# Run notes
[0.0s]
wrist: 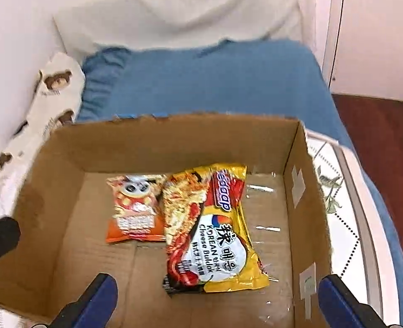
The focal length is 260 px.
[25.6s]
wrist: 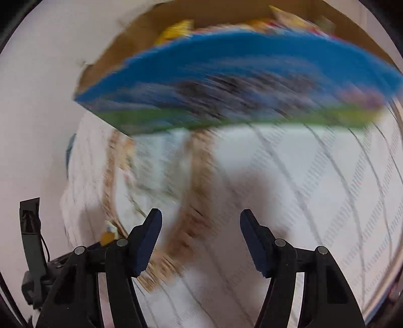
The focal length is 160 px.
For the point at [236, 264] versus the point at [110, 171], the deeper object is the point at [110, 171].
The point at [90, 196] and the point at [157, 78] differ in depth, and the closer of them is the point at [157, 78].
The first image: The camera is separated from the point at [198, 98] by 1065 millimetres.
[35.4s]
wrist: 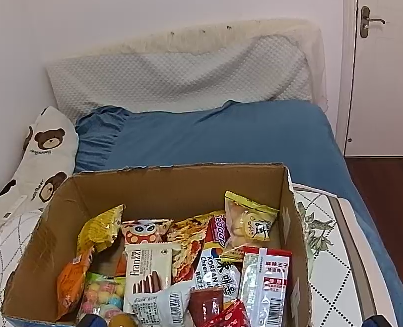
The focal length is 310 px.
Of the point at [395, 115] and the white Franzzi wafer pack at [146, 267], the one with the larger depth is the point at [395, 115].
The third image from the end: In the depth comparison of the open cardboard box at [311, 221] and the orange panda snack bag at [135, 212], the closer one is the open cardboard box.
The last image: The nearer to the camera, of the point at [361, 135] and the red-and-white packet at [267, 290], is the red-and-white packet at [267, 290].
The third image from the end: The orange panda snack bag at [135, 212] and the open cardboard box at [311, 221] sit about 200 millimetres from each other.
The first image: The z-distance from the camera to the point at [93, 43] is 1360 millimetres.
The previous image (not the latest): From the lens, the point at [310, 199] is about 122 millimetres away.
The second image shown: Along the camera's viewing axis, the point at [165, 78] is 102 millimetres out.
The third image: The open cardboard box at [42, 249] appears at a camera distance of 370 millimetres.
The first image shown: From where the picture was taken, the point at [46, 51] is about 1289 millimetres away.
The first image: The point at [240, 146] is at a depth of 307 millimetres.
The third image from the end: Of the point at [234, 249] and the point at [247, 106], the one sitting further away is the point at [247, 106].
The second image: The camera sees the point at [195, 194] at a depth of 174 millimetres.
